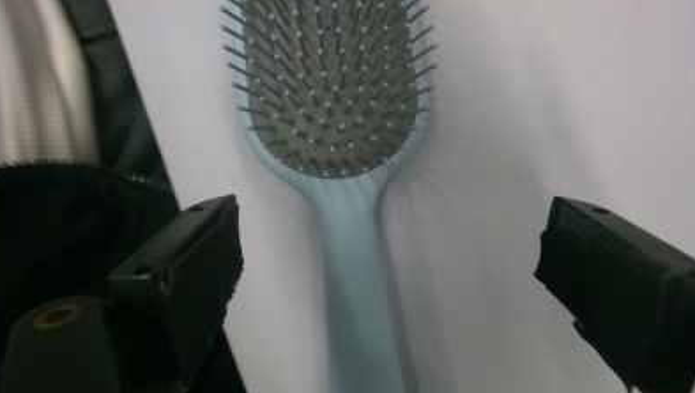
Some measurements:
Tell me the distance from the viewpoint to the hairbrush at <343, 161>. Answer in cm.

Roughly 14.0 cm from the viewpoint.

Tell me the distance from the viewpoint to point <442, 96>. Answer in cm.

Roughly 16.0 cm from the viewpoint.

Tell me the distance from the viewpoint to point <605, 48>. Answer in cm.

Roughly 16.2 cm from the viewpoint.

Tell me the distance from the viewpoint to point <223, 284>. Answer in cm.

Roughly 8.7 cm from the viewpoint.

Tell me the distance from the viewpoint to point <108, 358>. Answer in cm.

Roughly 5.2 cm from the viewpoint.

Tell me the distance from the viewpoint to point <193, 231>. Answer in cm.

Roughly 7.7 cm from the viewpoint.

